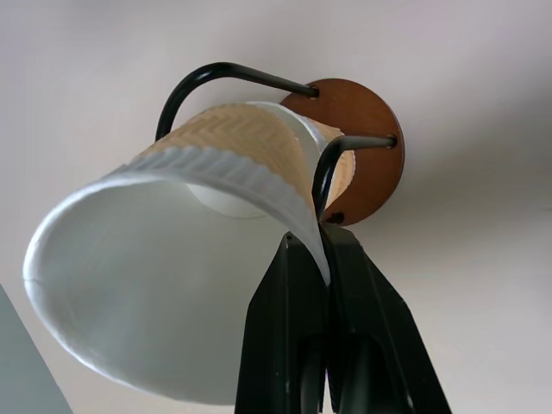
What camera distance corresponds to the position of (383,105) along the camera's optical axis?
8.78 inches

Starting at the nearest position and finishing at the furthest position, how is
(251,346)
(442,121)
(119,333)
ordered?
(251,346) → (119,333) → (442,121)

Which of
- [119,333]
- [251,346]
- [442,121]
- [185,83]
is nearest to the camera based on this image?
[251,346]

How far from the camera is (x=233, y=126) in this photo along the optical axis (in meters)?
0.096

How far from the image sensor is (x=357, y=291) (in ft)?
0.209

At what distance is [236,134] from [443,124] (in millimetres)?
176

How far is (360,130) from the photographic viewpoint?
23.3cm

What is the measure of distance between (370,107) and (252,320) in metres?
0.199

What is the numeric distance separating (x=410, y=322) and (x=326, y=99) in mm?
203

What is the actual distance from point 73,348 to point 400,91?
22.1cm

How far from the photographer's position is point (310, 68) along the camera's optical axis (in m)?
0.244

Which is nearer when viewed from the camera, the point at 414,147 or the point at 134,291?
the point at 134,291

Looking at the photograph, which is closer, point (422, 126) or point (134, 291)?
point (134, 291)

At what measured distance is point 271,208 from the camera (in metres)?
0.066

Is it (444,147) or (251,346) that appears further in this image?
(444,147)

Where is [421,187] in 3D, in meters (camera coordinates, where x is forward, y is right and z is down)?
(0.228, 0.098, -0.014)

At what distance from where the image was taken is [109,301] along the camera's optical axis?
3.42 inches

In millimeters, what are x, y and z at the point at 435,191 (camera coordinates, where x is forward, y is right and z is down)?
(225, 105, -12)

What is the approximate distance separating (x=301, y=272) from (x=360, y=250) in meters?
0.014

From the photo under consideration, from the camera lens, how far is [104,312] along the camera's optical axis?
8.5 cm

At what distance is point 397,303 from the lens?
2.51 inches

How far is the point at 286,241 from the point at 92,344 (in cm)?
5.3

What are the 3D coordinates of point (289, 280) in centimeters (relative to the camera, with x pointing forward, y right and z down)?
(6.5, 0.3, 1.4)
